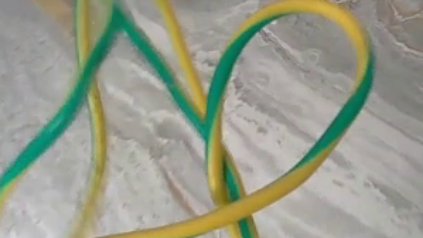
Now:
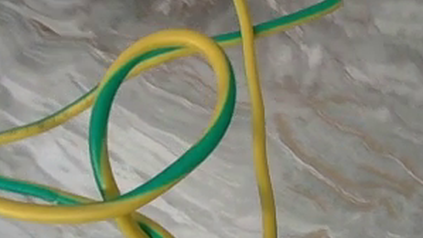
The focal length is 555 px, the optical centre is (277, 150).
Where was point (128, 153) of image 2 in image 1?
[359, 153]
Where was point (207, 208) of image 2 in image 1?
out of view
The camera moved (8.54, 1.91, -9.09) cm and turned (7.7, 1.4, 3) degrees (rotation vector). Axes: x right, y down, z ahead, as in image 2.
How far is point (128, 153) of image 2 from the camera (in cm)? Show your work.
In image 1: (359, 153)
Lens distortion: small
Without the rotation = (359, 153) rotated by (-7.7, -1.4, -3) degrees = (348, 224)
Disparity in x = 348 − 128 = 220 px
Pixels from centre = 348 − 277 = 71 px
Depth = (focal length × move right − pixels from centre × move ahead) / disparity = (555 × 8.54 − 71 × (-9.09)) / 220 = (4739.7 − (-645.39)) / 220 = 5385.09 / 220 = 24.5 cm
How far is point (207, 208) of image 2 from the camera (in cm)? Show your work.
In image 1: out of view, so can't triangulate
Estimated depth ≈ 22.4 cm
